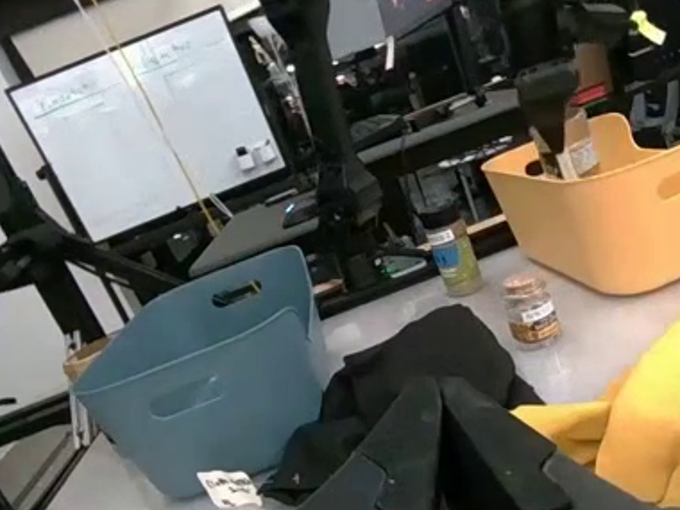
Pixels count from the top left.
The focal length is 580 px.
The lateral offset of the small jar at x=534, y=324 from the gripper fingertips is 11 centimeters to the right.
Measured along the approach axis, the fingertips are short of the small jar at x=534, y=324 by 36 centimeters.
Lining my fingers up with the blue bin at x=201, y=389 takes a sideways move of 16 centimeters to the left.
The forward distance from the fingertips along the gripper's pointing direction to the blue bin is 32 centimeters.
The gap between the jaw tips and the black cloth at x=442, y=346 is about 35 centimeters.
